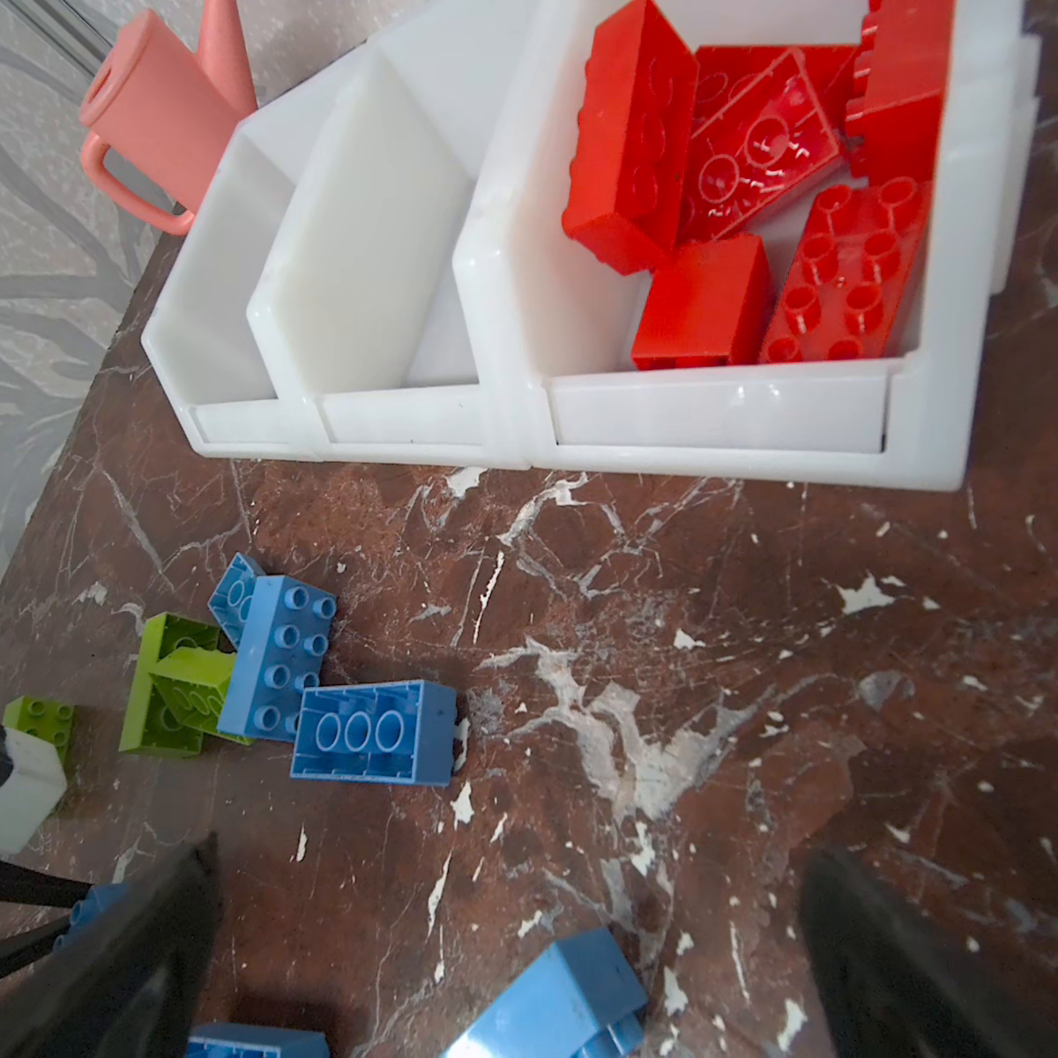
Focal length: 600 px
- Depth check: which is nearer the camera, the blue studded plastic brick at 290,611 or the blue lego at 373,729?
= blue lego
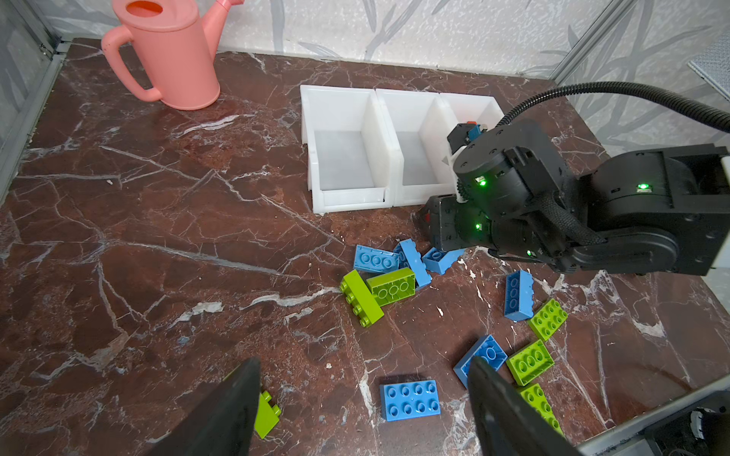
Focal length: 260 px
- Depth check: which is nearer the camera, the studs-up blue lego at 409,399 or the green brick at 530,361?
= studs-up blue lego
